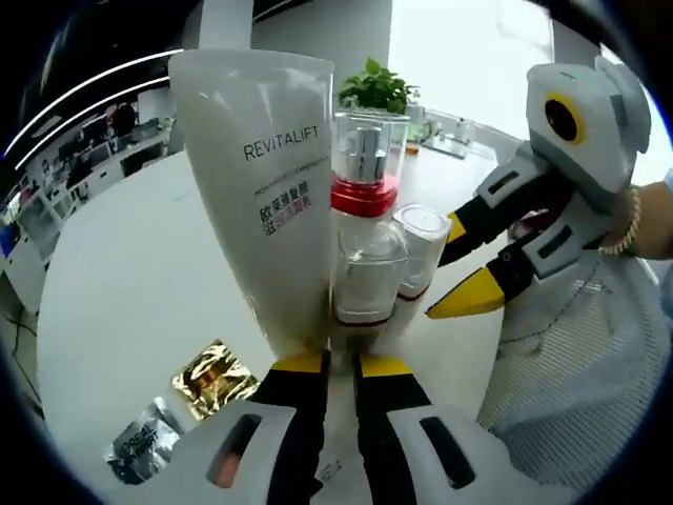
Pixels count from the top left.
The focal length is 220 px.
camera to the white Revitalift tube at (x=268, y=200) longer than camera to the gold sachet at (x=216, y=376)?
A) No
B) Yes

A

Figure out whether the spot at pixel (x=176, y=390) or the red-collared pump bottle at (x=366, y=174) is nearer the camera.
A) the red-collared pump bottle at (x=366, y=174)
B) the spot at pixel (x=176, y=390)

A

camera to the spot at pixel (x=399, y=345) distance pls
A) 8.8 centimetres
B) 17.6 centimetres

B

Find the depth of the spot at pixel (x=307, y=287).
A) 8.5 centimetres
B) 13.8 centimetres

A

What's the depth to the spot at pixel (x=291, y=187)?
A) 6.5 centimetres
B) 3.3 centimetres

A

